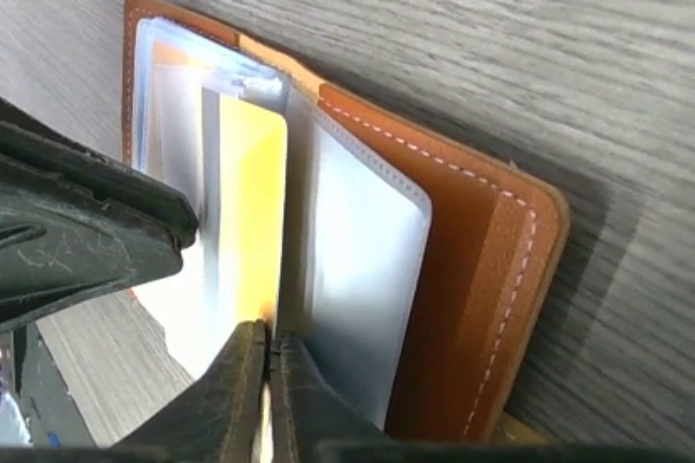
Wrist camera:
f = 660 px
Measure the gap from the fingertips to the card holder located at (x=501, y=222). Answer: Around 65 millimetres to the card holder located at (x=501, y=222).
